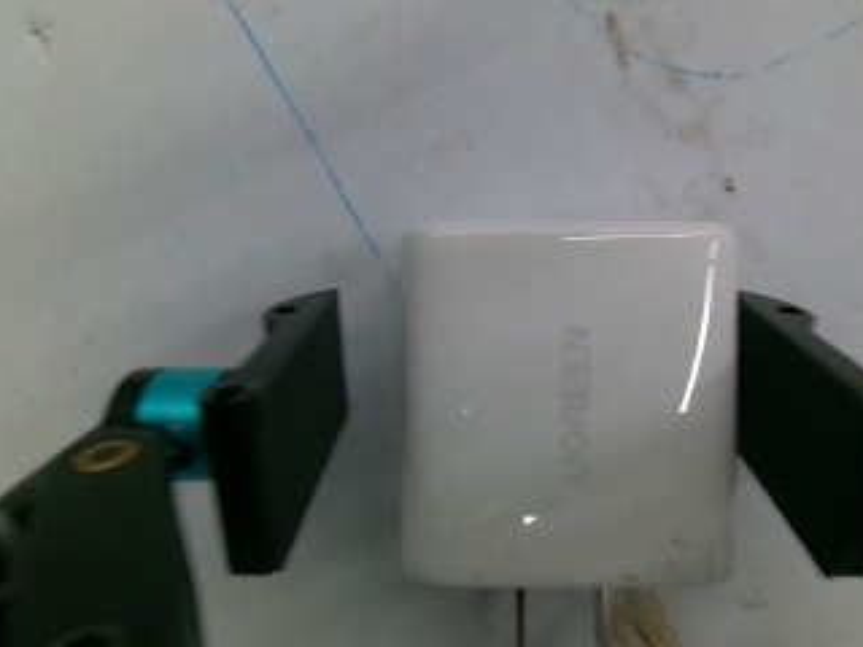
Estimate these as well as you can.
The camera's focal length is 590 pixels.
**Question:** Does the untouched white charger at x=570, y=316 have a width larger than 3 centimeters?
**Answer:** Yes

